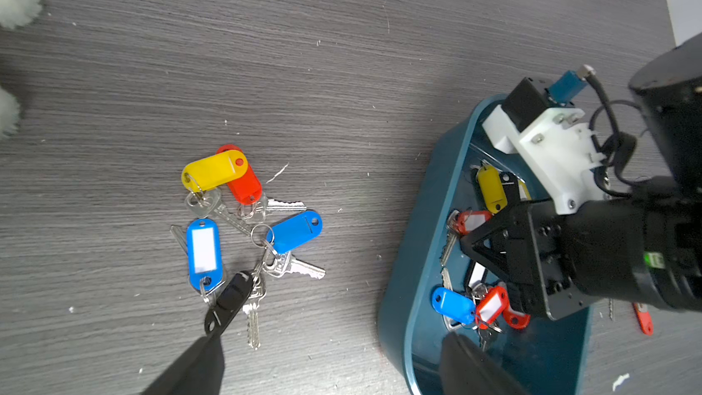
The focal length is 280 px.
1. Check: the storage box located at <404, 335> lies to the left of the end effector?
no
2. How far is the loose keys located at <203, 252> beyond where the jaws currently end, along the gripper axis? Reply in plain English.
The remaining forward travel before the fingers are even with the loose keys located at <203, 252> is 10.4 cm.
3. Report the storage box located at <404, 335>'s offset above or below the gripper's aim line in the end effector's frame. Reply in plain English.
The up/down offset of the storage box located at <404, 335> from the tool axis, in the gripper's own frame, is 7.0 cm down.
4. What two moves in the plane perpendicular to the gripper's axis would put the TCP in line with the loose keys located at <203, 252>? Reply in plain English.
Aligning the claw with the loose keys located at <203, 252> in the gripper's frame takes 9.0 cm left and 4.0 cm down.
